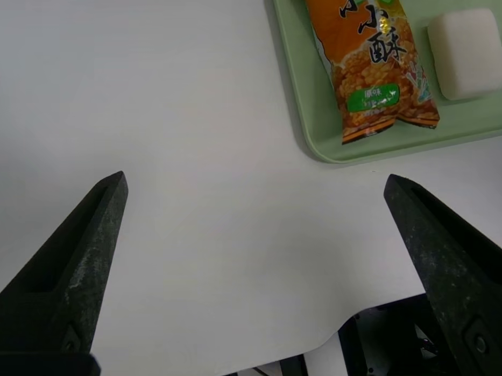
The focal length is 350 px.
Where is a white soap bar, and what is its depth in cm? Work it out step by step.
Pixel: (462, 30)
Opposite edges: (434, 60), (501, 46)
Size in the image = sqrt((501 - 434)^2 + (60 - 46)^2) = 68 px
Actual size ≈ 6.5 cm
Distance from the camera = focal length * actual size / size in the image = 350 * 6.5 / 68 = 33.5 cm
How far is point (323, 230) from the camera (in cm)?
33.2
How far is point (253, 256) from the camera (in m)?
0.323
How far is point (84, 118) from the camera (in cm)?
31.6
